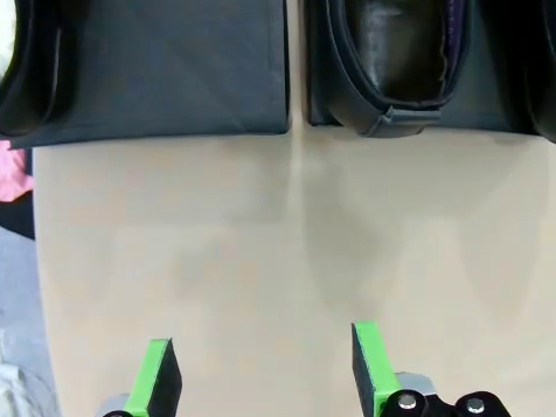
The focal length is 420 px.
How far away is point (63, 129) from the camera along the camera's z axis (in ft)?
0.90

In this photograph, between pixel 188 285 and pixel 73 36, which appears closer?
pixel 73 36

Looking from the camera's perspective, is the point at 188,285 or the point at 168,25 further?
the point at 188,285

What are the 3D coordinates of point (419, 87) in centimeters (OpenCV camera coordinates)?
(7.3, -6.3, 20.3)

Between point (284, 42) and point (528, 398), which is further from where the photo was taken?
point (528, 398)

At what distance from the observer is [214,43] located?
0.26m

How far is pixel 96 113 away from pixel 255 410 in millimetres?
282

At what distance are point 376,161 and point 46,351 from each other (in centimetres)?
145.3

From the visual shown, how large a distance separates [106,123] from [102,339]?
0.20 metres

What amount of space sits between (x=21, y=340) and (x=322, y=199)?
1.48 metres

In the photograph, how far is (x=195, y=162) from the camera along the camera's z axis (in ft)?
1.13

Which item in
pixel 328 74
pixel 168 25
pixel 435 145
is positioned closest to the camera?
pixel 328 74

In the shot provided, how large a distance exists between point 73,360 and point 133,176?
189mm

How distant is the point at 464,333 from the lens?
34.0 cm

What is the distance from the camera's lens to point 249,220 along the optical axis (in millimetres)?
344

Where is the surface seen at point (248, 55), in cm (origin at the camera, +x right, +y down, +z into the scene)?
(-1.8, -9.9, 26.2)

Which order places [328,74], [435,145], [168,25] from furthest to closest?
1. [435,145]
2. [168,25]
3. [328,74]

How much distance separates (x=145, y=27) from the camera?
25.7cm

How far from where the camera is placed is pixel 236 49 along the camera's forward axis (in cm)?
26.1

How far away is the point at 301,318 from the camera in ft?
1.13

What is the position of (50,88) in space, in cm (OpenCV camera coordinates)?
(-14.4, -7.9, 23.7)

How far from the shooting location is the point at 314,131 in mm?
338

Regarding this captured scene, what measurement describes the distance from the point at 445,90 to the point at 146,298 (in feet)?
0.94
